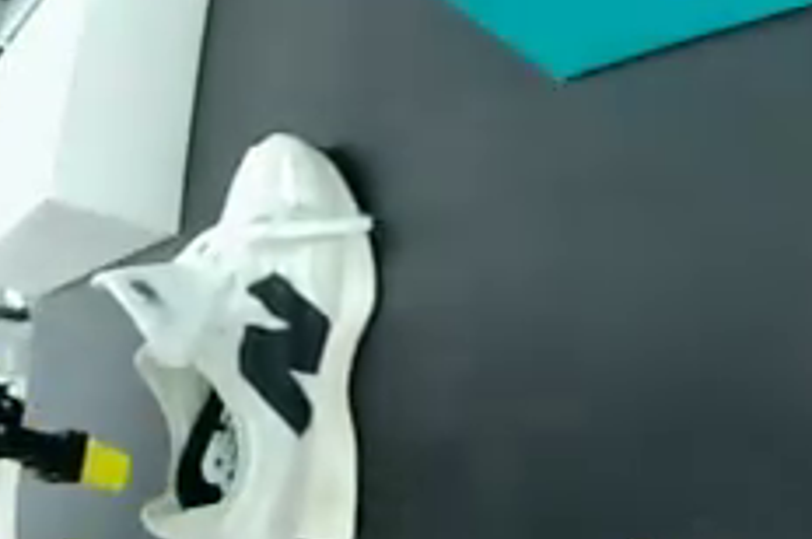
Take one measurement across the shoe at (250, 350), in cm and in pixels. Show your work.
True size ≈ 14.4 cm
Edges: (137, 368), (362, 333)
Size in pixels = √((362 − 137)² + (368 − 333)²) = 228 px
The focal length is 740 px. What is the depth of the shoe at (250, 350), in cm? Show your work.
Distance from the camera = focal length × true size / size in pixels = 740 × 14.4 / 228 = 46.7 cm
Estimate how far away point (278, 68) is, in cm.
61.7
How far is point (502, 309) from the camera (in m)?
0.404
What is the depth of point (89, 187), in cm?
61.9
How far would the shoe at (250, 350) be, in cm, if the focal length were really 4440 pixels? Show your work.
Distance from the camera = focal length × true size / size in pixels = 4440 × 14.4 / 228 = 280.4 cm
